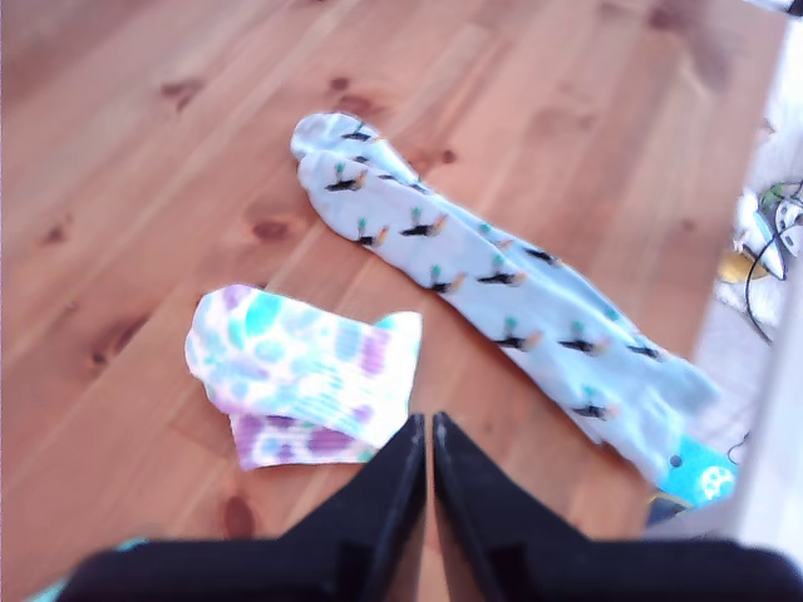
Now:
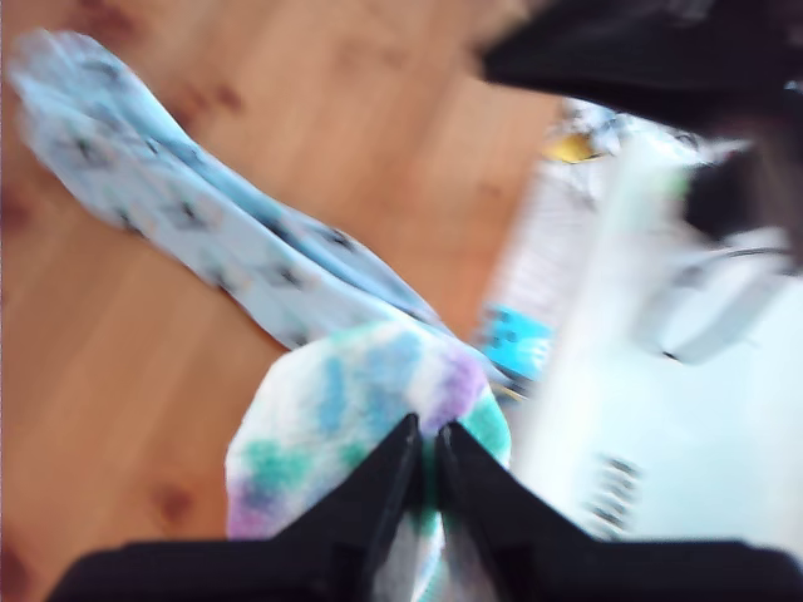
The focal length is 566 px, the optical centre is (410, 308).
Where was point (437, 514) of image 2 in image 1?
moved
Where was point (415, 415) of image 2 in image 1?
moved
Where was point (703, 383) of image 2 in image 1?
out of view
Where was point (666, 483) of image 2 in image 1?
out of view
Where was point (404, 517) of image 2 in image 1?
on the gripper
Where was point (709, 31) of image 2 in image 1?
out of view
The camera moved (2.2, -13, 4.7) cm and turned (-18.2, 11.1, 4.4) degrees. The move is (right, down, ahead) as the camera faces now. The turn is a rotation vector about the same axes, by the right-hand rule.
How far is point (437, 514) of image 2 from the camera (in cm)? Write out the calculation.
In image 1: it moved, so can't triangulate
Depth by eye ~ 11.9 cm
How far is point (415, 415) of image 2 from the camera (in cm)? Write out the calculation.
In image 1: it moved, so can't triangulate
Depth by eye ~ 12.8 cm
